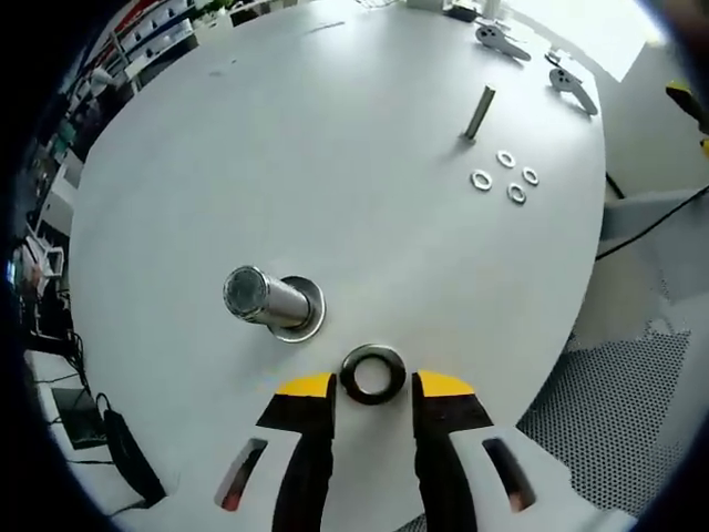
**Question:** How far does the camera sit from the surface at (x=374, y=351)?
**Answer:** 124 millimetres

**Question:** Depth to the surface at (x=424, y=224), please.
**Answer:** 147 millimetres

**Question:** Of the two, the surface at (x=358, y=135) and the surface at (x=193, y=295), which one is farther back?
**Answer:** The surface at (x=358, y=135)

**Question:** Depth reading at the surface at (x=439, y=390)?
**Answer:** 80 millimetres

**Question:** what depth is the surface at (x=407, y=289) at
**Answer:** 136 millimetres

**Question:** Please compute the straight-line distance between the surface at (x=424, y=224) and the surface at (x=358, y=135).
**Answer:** 93 millimetres

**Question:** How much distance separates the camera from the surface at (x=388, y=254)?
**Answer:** 141 millimetres

